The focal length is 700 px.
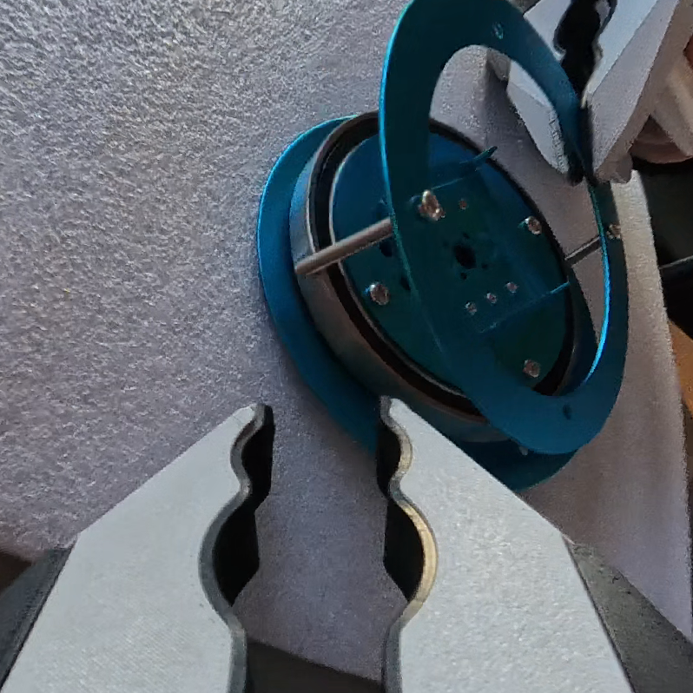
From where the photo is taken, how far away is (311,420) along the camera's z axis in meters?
0.174

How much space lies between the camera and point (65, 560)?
0.088 metres

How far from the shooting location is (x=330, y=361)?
17.9cm

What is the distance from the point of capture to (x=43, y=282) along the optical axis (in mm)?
145

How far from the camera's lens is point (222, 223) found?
0.182 m

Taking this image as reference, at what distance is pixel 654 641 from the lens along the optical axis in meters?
0.076

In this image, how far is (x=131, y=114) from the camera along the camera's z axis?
0.585 ft
